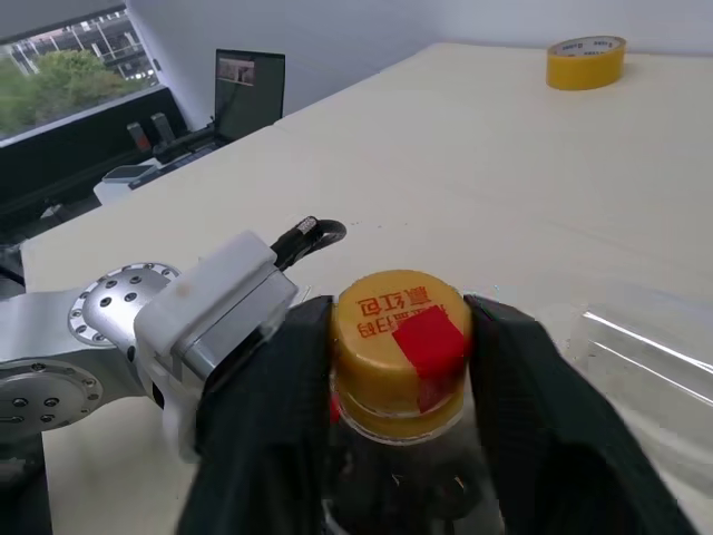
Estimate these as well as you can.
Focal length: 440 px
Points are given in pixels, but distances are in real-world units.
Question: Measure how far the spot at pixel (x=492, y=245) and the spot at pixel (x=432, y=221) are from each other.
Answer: 6.0 centimetres

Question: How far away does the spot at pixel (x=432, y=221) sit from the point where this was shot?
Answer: 38.1 centimetres

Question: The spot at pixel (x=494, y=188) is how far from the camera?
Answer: 39.8 centimetres

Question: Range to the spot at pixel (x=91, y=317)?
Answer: 20.8 centimetres

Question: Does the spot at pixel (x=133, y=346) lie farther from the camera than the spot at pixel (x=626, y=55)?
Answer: No

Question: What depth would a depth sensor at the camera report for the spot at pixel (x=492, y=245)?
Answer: 34.1 centimetres

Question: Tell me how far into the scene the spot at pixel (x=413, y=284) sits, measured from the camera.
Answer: 9.3 centimetres

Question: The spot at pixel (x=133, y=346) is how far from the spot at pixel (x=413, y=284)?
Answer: 15.4 centimetres

